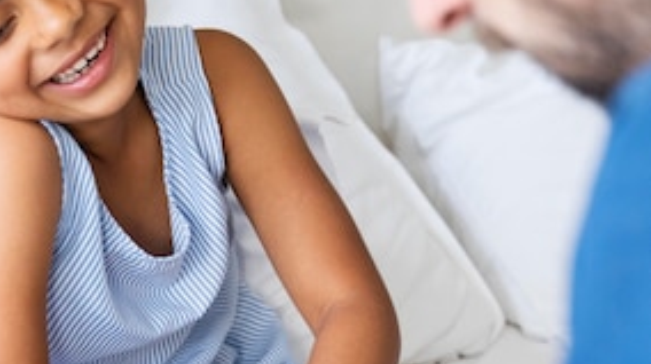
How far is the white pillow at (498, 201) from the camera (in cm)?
219.9
